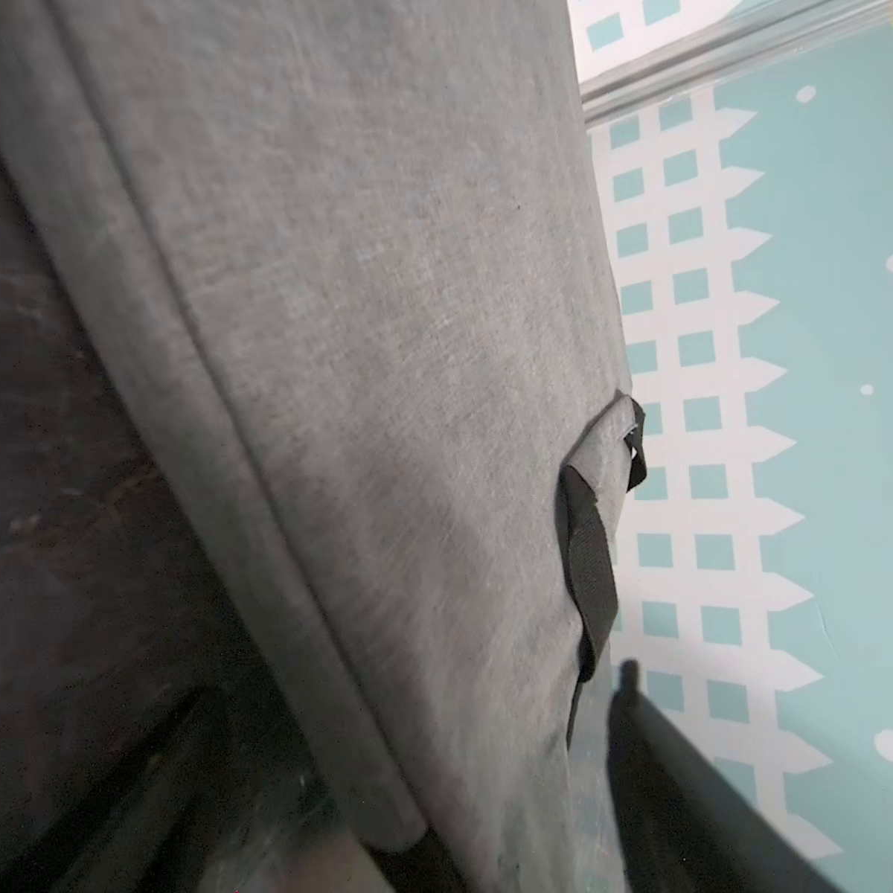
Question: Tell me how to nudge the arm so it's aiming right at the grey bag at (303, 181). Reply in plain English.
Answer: 2 cm to the left and 9 cm up should do it.

